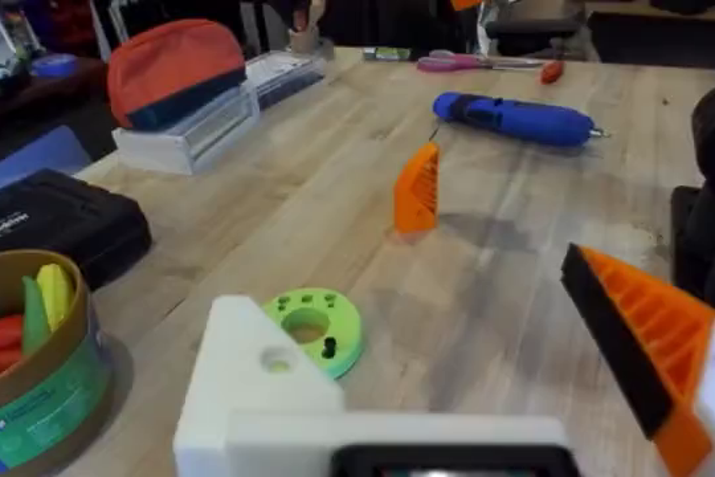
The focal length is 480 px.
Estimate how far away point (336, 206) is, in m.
0.54
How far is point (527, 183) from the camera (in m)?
0.54
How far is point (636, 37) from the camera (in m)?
1.43
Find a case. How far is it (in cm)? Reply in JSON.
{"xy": [33, 225], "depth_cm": 44.3}
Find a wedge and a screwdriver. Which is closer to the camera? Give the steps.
Wedge: at (417, 188), depth ≈ 45.8 cm
Screwdriver: at (515, 117), depth ≈ 60.1 cm
Comparison: 45.8 < 60.1
Closer: wedge
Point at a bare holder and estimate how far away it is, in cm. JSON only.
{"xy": [342, 323], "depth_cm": 37.1}
